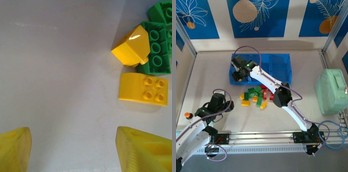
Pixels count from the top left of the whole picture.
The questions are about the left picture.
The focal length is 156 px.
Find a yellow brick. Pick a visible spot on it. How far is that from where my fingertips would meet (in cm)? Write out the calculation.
Where the fingertips would meet: at (73, 134), depth: about 9.4 cm
Yellow brick: at (144, 89), depth: about 17.2 cm
Ahead = object depth - fingertip depth = 17.2 - 9.4 = 7.8 cm
Right of the fingertips: about 8.0 cm
Down from the fingertips: about -2.1 cm
Total distance = sqrt(ahead^2 + right^2 + down^2) = sqrt(7.8^2 + 8.0^2 + (-2.1)^2) = 11.4 cm
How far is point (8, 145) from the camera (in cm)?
6.9
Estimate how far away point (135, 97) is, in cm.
17.0
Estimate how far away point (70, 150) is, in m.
0.162
